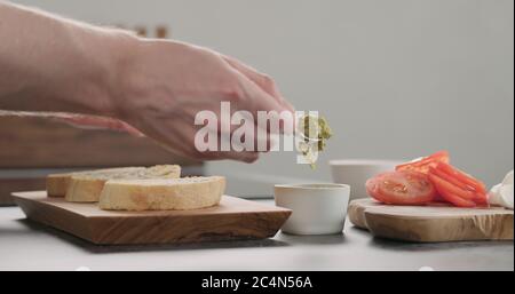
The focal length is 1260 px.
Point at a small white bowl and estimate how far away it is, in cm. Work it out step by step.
Location: (314, 207)
Opposite edges: (276, 204), (346, 209)
Size in pixels = √((346 − 276)² + (209 − 204)²) = 70 px
Real size ≈ 7.0 cm
Distance from the camera = focal length × real size ÷ size in pixels = 1260 × 7.0 ÷ 70 = 126.0 cm
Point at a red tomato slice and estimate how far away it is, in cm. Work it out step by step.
Location: (402, 188)
Opposite edges: (366, 185), (435, 190)
Size in pixels = √((435 − 366)² + (190 − 185)²) = 69 px
Real size ≈ 7.1 cm
Distance from the camera = focal length × real size ÷ size in pixels = 1260 × 7.1 ÷ 69 = 129.7 cm
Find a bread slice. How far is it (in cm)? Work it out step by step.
Location: (163, 193)
Opposite edges: (100, 198), (224, 190)
Size in pixels = √((224 − 100)² + (198 − 190)²) = 124 px
Real size ≈ 12.2 cm
Distance from the camera = focal length × real size ÷ size in pixels = 1260 × 12.2 ÷ 124 = 124.0 cm
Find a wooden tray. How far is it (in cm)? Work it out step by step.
Location: (155, 223)
Opposite edges: (24, 212), (283, 223)
Size in pixels = √((283 − 24)² + (223 − 212)²) = 259 px
Real size ≈ 24.6 cm
Distance from the camera = focal length × real size ÷ size in pixels = 1260 × 24.6 ÷ 259 = 119.7 cm
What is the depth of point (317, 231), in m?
1.252
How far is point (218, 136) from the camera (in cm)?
112.4
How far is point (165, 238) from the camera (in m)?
1.179
